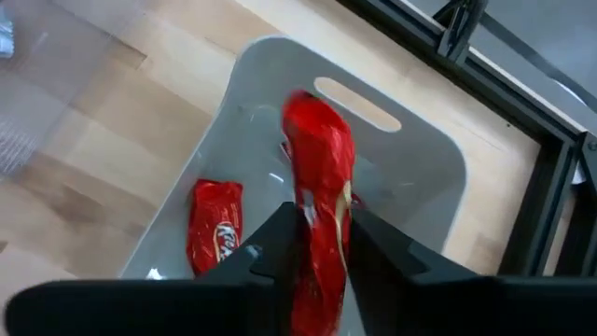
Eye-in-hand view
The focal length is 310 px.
1. Guess how far the red candy seen at (216,209) is from the lens. Use cm. Answer in a sentence.
The depth is 18.6 centimeters.
2. I need to center on the red candy seen at (216,209). Shift left or right? Answer in a sentence.
For the red candy seen at (216,209), it's left.
